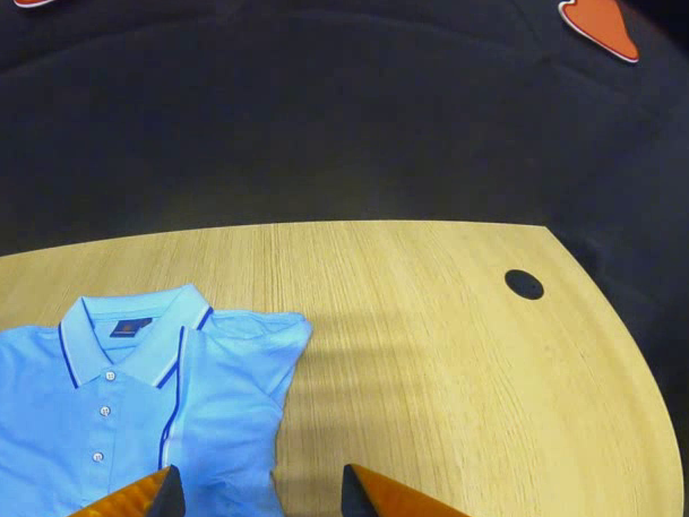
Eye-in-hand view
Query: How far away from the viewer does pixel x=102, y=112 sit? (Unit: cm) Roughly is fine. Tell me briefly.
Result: Approximately 27 centimeters.
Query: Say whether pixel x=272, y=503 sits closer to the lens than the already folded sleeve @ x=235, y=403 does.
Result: Yes.
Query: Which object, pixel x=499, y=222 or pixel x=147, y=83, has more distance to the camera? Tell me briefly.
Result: Probably pixel x=499, y=222.
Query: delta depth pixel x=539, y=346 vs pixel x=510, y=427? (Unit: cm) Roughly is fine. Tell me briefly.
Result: Just about 8 centimeters.
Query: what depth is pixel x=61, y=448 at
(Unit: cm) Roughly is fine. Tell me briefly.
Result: Looks like 18 centimeters.
